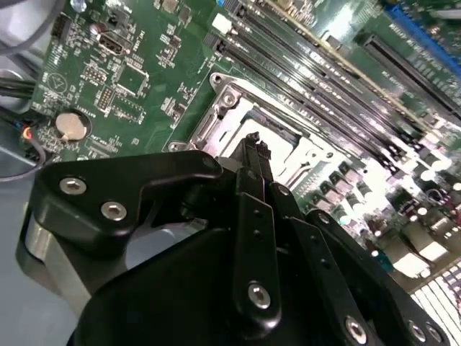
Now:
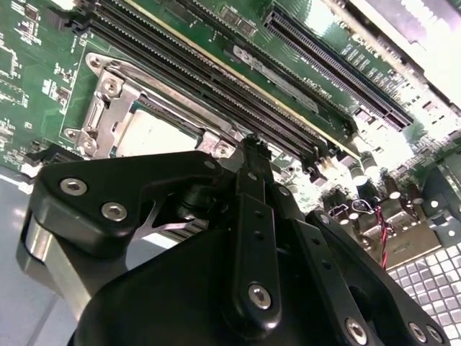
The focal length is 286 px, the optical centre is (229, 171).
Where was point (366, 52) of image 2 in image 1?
[432, 66]
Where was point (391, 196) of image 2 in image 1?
[455, 188]
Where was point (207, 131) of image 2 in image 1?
[302, 137]
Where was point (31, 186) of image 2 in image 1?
hidden
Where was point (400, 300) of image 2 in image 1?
on the gripper
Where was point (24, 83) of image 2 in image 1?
[146, 101]
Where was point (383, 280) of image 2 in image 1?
on the gripper
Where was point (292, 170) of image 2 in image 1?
[366, 172]
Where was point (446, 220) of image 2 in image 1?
out of view
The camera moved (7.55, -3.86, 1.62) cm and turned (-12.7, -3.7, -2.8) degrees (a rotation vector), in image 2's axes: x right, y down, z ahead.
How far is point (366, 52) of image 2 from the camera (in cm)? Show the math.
Match in image 1: (432, 66)
Lens distortion: small
Without the rotation = (432, 66) rotated by (12.7, 3.7, 2.8) degrees = (495, -9)
Parallax in x = 495 - 366 = 129 px
Pixels from centre = 495 - 229 = 266 px
Depth = (focal length × move right - pixels from centre × move ahead) / parallax = (286 × 7.55 - 266 × 1.62) / 129 = (2159.3 - 430.92) / 129 = 1728.38 / 129 = 13.4 cm
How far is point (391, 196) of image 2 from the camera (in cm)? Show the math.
Match in image 1: (455, 188)
Lens distortion: small
Without the rotation = (455, 188) rotated by (12.7, 3.7, 2.8) degrees = (489, 136)
Parallax in x = 489 - 391 = 98 px
Pixels from centre = 489 - 229 = 260 px
Depth = (focal length × move right - pixels from centre × move ahead) / parallax = (286 × 7.55 - 260 × 1.62) / 98 = (2159.3 - 421.2) / 98 = 1738.1 / 98 = 17.7 cm
